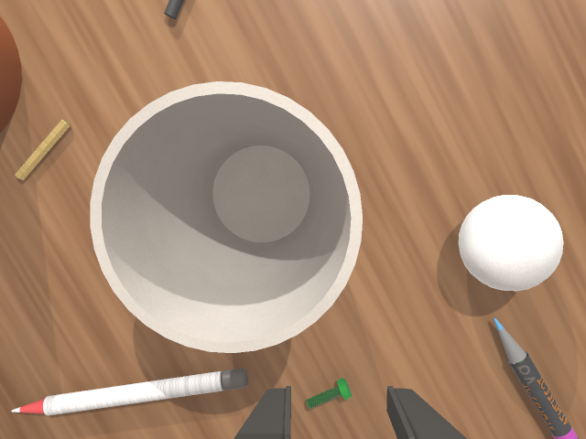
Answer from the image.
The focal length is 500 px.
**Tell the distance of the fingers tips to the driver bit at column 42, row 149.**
approx. 0.182 m

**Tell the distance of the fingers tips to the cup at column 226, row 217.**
approx. 0.129 m

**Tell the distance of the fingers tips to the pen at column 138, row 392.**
approx. 0.154 m

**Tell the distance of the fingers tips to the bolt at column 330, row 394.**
approx. 0.129 m

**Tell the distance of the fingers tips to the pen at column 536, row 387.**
approx. 0.157 m

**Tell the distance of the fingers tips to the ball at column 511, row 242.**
approx. 0.111 m

